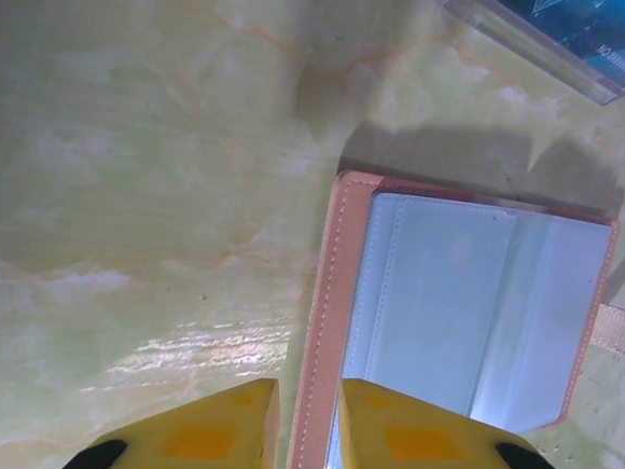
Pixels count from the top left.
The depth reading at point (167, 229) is 4 inches.
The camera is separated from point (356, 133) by 5 inches.
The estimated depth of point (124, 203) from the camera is 4 inches.
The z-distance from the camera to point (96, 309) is 4 inches.
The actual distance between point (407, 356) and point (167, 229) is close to 3 inches.
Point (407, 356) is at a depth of 6 inches.
